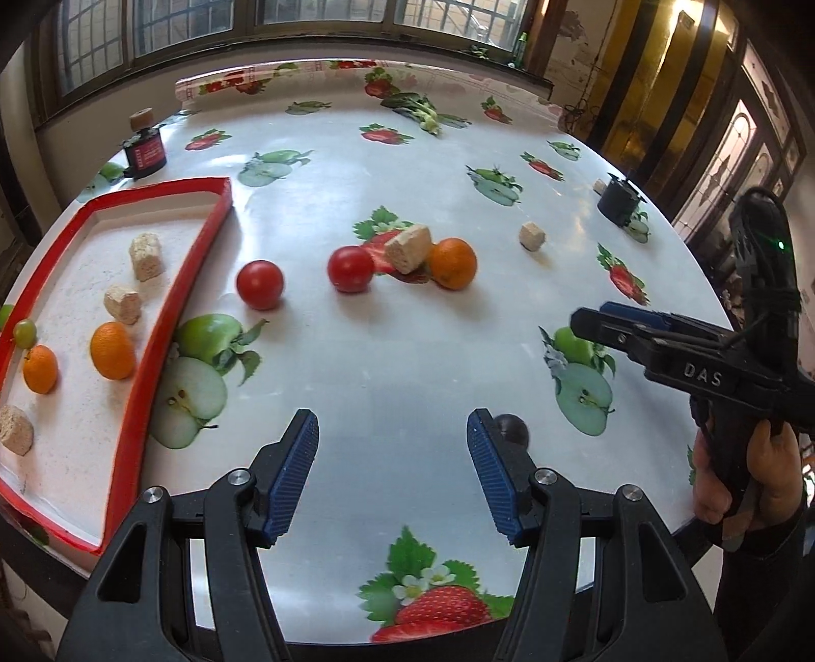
Vertical direction in the photo, the red label to the orange located at (451, 260): down.
The side of the image the red label must move toward to reach the orange located at (451, 260) is the right.
In the frame, the red tomato located at (259, 283) relative to the orange located at (451, 260) is on the left.
Camera depth of the red label relative to the red tomato located at (259, 283): farther.
Toward the red label, the red tomato located at (259, 283) must move in the image in this vertical direction: up.
